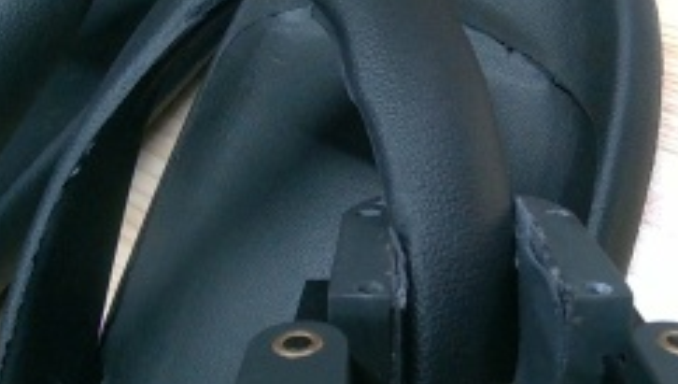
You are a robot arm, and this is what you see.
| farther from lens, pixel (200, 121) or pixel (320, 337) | pixel (200, 121) |
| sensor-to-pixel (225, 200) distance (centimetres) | 18.1 |
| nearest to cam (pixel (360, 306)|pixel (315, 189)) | pixel (360, 306) |
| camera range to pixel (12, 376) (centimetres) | 15.0 |
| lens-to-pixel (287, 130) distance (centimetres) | 18.1 |
